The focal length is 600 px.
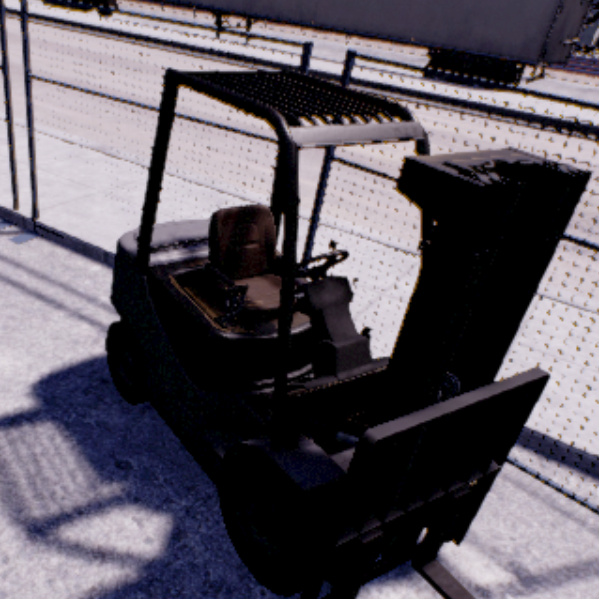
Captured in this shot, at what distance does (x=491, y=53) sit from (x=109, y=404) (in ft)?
65.1

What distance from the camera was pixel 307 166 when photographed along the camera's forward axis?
10959 mm

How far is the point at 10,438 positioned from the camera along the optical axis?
3587 millimetres

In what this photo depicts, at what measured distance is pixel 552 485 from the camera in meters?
4.19

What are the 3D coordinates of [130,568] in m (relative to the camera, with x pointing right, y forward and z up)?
(-0.90, 2.95, -1.44)

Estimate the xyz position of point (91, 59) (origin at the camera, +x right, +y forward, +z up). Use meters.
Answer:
(-6.18, 17.67, 6.91)

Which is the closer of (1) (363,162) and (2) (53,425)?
(2) (53,425)

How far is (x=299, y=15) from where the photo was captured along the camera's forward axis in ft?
76.4

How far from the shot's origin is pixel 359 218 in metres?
8.95

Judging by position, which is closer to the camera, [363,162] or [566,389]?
[566,389]

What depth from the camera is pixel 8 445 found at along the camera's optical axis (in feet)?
11.6

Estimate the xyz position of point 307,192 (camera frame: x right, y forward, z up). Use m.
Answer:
(0.02, 9.65, 1.57)

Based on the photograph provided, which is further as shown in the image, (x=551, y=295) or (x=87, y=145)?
(x=87, y=145)

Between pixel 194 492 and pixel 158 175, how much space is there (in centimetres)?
189

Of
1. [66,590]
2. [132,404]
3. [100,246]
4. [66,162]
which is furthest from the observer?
[66,162]

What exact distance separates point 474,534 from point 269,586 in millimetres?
1420

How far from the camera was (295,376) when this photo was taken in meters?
3.61

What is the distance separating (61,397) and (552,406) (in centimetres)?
372

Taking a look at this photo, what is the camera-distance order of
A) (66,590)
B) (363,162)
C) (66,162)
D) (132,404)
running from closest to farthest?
1. (66,590)
2. (132,404)
3. (66,162)
4. (363,162)

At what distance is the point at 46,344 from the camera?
4597 millimetres

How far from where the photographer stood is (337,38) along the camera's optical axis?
96.3ft

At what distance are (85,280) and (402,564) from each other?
153 inches

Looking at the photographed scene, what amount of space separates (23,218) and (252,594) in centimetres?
511
